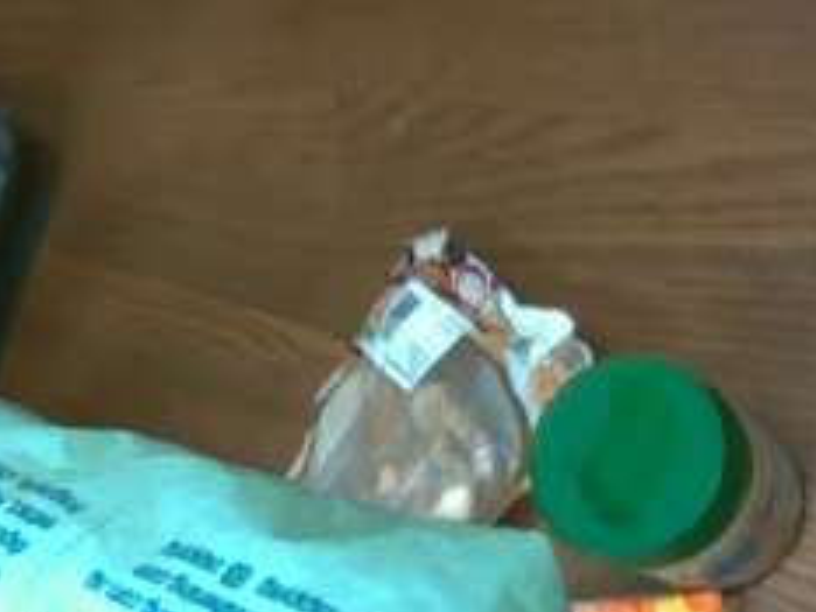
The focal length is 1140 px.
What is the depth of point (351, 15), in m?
0.603
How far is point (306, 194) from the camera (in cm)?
59.2
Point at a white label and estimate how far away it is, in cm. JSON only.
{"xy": [418, 330], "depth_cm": 48.5}
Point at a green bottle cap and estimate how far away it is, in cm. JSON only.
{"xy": [646, 442], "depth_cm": 35.4}
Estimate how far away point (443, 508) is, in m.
0.448
